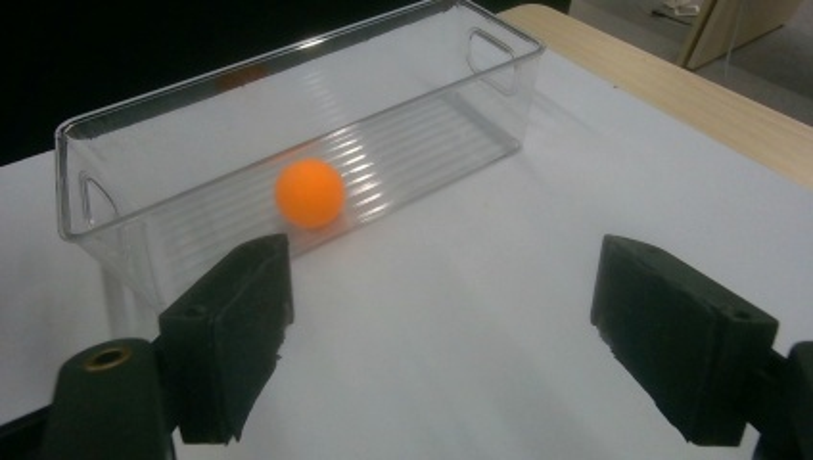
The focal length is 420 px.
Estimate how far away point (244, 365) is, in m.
0.071
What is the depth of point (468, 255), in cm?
23.9
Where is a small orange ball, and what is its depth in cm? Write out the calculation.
Pixel: (309, 186)
Endpoints: (275, 193), (344, 193)
Size in the image = 344 − 275 = 69 px
Real size ≈ 3.8 cm
Depth = focal length × real size ÷ size in the image = 420 × 3.8 ÷ 69 = 23.1 cm
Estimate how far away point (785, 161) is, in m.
0.292
